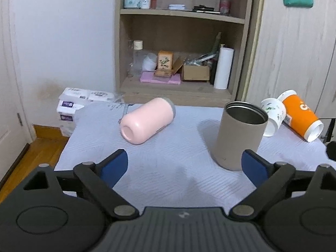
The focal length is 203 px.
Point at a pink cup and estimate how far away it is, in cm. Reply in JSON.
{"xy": [148, 120], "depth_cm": 36.7}
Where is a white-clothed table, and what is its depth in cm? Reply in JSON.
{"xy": [169, 176], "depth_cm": 31.1}
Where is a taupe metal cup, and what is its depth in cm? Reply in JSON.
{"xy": [240, 135], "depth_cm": 29.6}
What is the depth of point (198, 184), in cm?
30.1
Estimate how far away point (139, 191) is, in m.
0.276
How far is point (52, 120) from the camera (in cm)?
125.6
